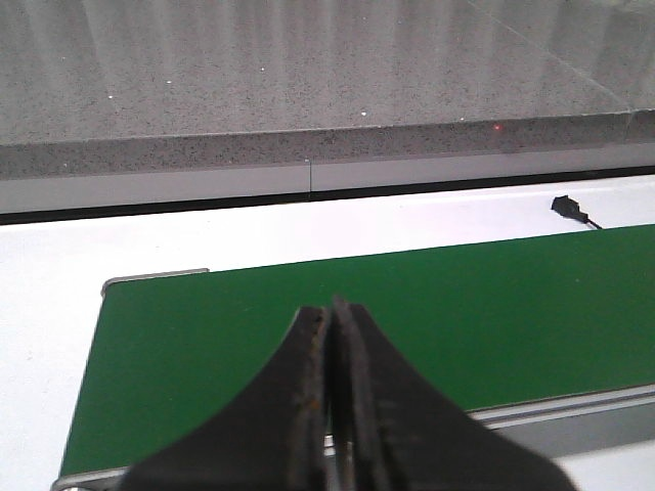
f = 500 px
What's the camera depth reading for the belt at [461, 307], in inches? Leave out the unit.
15
How far does the small black sensor at [568, 209] lie from the point of view of this shot, in inches? Leave out the unit.
23
Find the distance between the point at [498, 147] and the camera. Report lengths in inches. Leave out the unit.
24
The point at [535, 230] is less than 40 in from camera, true?
yes
